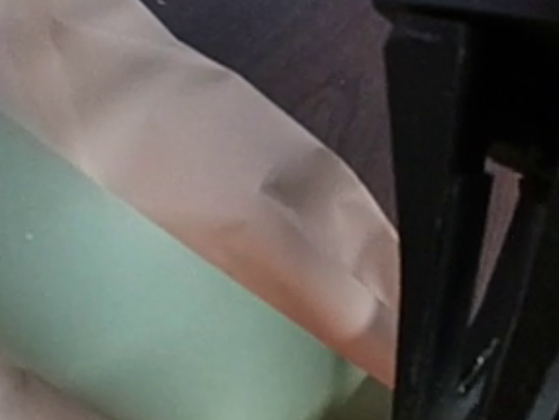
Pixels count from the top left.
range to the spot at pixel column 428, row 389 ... 0.113 m
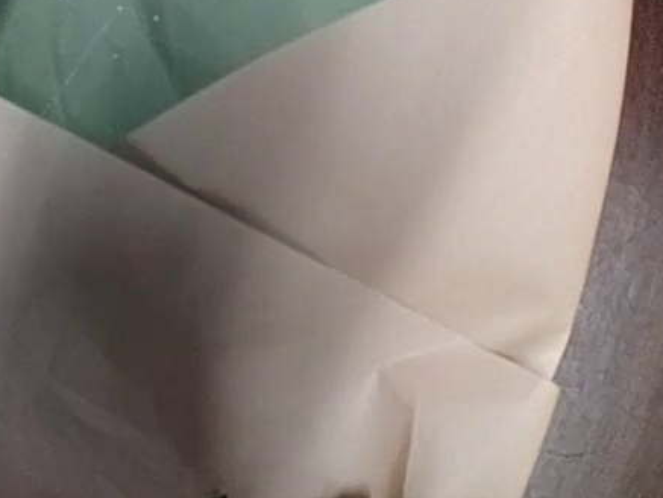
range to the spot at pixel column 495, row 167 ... 0.109 m
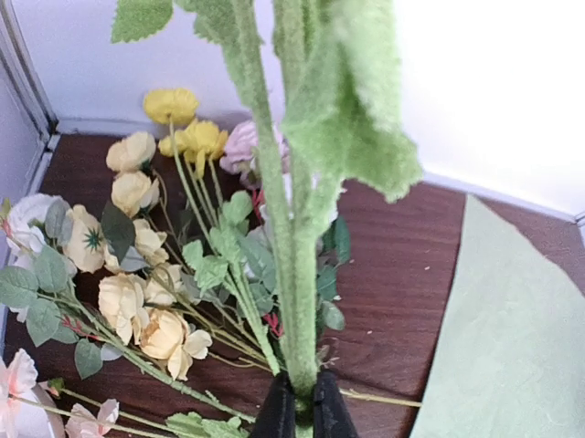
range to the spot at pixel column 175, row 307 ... 0.257 m
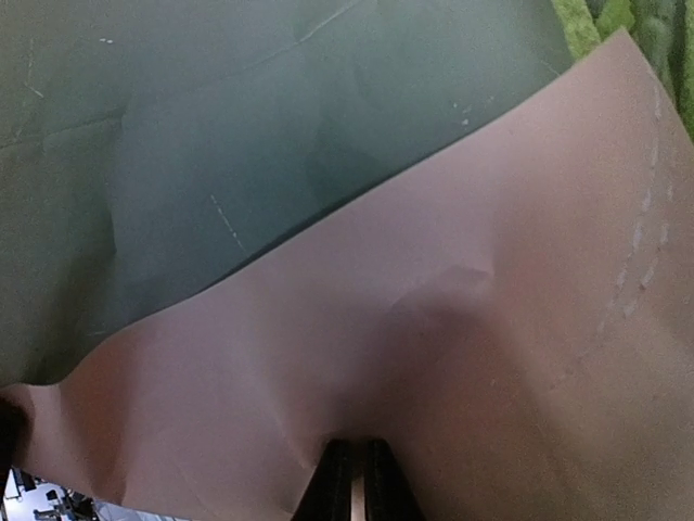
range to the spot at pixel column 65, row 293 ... 0.122 m
